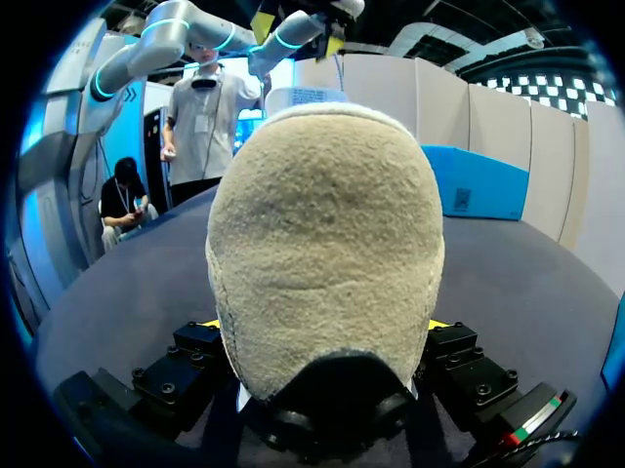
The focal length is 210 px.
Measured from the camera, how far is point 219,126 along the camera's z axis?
2.792 feet

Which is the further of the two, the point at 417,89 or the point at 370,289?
the point at 417,89

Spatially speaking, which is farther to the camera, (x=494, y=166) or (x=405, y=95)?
(x=405, y=95)

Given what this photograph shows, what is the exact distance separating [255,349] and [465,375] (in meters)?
0.069

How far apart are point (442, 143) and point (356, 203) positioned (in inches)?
84.10

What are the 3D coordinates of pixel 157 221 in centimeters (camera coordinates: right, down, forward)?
(-36.6, -4.0, 33.7)

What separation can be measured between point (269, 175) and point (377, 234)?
1.26 inches

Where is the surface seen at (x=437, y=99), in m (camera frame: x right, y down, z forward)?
(1.052, -1.330, 1.402)

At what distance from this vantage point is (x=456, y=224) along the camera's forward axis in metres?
0.324

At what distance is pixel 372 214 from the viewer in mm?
51

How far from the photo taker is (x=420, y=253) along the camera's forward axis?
5.7 centimetres

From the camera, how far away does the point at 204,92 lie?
71.7 centimetres

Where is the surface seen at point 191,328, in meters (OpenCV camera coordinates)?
(-0.060, 0.039, 0.071)

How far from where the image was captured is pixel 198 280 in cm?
17.6

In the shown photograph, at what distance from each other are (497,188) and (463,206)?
0.119m

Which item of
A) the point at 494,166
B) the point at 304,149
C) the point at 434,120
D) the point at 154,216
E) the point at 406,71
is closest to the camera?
the point at 304,149

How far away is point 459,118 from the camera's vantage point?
4.994 feet

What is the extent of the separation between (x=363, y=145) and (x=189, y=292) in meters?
0.189

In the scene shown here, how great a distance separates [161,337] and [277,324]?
13.5 cm

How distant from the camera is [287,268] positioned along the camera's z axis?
5.1 cm

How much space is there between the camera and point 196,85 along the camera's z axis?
0.673 meters

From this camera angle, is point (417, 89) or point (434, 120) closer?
point (417, 89)

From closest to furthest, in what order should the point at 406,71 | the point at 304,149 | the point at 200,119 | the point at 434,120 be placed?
the point at 304,149 → the point at 200,119 → the point at 406,71 → the point at 434,120
